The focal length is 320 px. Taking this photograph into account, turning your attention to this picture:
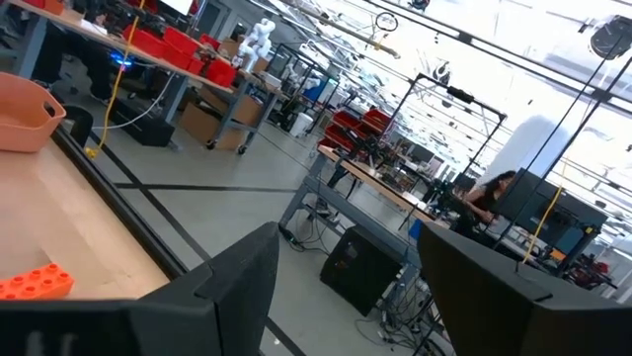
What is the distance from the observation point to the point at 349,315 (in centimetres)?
219.0

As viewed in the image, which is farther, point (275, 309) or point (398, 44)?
point (398, 44)

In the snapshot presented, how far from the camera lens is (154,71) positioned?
3479 millimetres

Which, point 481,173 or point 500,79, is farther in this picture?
point 500,79

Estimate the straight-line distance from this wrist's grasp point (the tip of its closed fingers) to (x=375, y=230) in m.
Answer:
2.410

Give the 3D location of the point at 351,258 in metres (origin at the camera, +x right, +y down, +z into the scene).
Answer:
(0.245, 0.585, 2.357)

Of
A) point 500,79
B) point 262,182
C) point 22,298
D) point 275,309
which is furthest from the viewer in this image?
point 500,79

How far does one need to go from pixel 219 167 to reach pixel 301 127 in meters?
1.912

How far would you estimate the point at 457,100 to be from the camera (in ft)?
11.823

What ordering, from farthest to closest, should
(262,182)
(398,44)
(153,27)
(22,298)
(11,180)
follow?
(398,44) > (262,182) > (153,27) > (11,180) > (22,298)

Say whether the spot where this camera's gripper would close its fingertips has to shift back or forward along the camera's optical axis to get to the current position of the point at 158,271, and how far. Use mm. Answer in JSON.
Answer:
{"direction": "forward", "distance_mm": 326}

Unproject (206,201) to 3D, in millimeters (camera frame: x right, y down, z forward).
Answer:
(-873, 173, 2508)

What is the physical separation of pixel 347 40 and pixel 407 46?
2.879 feet

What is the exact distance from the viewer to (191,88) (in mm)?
3650

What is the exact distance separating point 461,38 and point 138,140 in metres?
3.892

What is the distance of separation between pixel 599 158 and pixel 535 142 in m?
0.806

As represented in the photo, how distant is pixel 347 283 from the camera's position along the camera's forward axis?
2367mm

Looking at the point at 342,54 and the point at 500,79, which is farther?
the point at 342,54

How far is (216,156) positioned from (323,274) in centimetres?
182.2

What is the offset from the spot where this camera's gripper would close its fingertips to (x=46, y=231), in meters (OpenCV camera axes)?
(-0.346, 0.047, 0.282)

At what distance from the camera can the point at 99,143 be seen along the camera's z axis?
92.74 inches

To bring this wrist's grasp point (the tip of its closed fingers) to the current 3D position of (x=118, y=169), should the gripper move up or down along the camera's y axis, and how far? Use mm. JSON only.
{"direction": "up", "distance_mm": 86}

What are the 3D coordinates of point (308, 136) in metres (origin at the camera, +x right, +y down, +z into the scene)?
(-0.144, -0.653, 4.947)

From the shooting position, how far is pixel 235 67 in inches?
125.37

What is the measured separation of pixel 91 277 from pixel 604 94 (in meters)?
4.565

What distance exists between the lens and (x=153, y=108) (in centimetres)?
306.5

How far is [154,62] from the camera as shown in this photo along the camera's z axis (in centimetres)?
233.1
